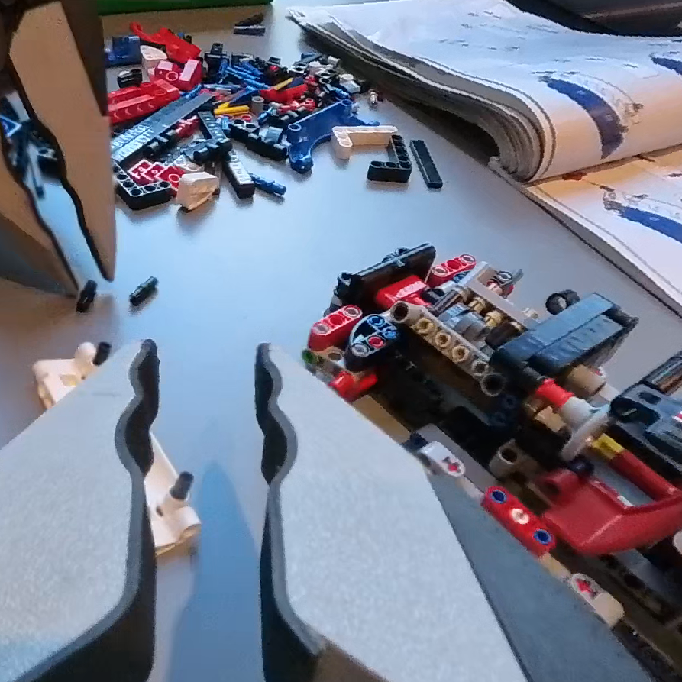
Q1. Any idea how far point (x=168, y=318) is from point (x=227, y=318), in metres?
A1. 0.025 m

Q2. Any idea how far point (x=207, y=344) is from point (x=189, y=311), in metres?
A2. 0.022 m

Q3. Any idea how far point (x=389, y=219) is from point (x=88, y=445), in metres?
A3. 0.266 m

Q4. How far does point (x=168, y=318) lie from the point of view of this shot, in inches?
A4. 10.0 in

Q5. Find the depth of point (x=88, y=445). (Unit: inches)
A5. 3.6 in

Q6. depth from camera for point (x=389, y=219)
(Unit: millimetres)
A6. 339 mm

